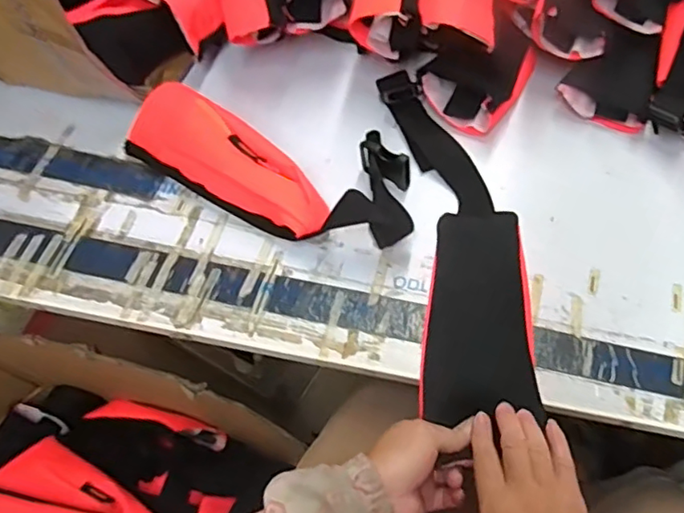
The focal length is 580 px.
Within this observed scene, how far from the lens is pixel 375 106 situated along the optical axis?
0.68 m

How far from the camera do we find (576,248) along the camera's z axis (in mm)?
559

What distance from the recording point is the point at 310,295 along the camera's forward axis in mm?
568

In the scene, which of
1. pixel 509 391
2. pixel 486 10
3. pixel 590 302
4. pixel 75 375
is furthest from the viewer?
pixel 75 375

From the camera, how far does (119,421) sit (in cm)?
100.3

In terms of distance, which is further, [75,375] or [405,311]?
[75,375]

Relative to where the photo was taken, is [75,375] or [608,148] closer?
[608,148]

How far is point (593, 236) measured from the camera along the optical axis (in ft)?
1.85

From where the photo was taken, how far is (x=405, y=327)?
1.763 ft

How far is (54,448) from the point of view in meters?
0.91

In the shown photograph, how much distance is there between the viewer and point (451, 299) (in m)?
0.52

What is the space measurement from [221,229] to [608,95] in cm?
44.6

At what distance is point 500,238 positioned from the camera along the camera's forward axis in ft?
1.72

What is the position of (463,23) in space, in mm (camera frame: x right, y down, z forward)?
(129, -244, 591)

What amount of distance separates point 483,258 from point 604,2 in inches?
12.66

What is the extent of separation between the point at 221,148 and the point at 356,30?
7.31 inches

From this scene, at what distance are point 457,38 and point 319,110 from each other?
179 millimetres

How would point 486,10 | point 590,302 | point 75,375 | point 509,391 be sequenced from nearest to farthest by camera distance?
point 509,391
point 590,302
point 486,10
point 75,375

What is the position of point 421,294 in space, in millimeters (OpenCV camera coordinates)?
(80, 36, 554)

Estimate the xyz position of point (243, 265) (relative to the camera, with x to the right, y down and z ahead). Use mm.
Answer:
(-89, 8, 591)

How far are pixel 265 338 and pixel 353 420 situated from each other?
0.14 metres

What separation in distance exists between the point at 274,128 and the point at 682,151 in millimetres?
465

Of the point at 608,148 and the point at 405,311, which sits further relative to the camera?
the point at 608,148
